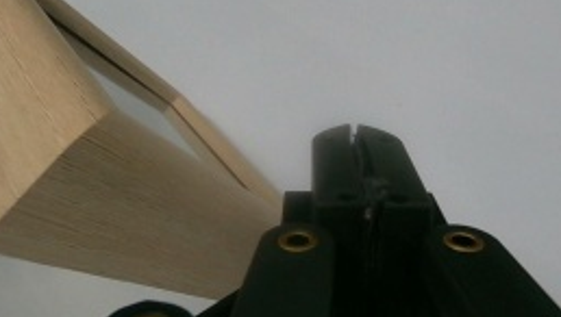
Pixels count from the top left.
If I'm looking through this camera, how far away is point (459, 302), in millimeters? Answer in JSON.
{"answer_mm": 60}
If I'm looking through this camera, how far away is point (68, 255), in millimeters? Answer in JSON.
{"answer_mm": 93}
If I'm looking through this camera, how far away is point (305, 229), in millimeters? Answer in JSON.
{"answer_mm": 77}
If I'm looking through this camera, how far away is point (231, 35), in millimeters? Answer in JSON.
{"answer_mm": 292}
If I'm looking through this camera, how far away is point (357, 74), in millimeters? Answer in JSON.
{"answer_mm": 254}
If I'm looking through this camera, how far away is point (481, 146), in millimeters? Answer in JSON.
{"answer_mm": 212}
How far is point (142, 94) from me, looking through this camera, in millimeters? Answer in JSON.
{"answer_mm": 209}
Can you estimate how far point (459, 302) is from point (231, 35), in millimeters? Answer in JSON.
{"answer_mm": 256}
